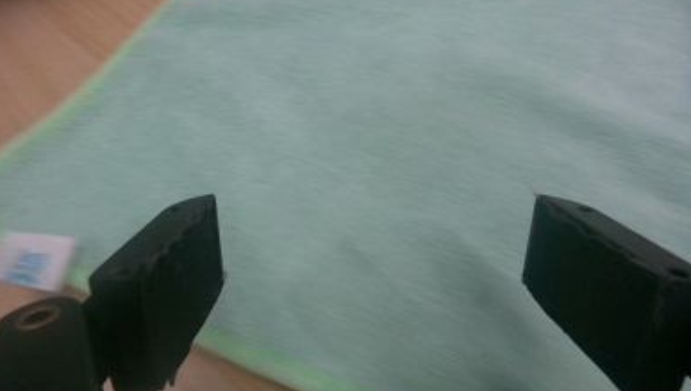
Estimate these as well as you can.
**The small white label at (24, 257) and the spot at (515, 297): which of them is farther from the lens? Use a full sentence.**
When the small white label at (24, 257) and the spot at (515, 297) are compared by camera distance, the farther is the small white label at (24, 257).

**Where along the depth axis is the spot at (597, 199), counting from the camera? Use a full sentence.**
In this image, the depth of the spot at (597, 199) is roughly 0.135 m.

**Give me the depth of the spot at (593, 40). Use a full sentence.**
The z-distance from the camera to the spot at (593, 40) is 0.168 m.

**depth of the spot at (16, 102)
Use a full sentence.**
The image puts the spot at (16, 102) at a depth of 0.186 m.

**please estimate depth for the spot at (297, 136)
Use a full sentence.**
The distance from the camera to the spot at (297, 136) is 0.159 m.

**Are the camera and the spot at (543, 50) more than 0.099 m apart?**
Yes

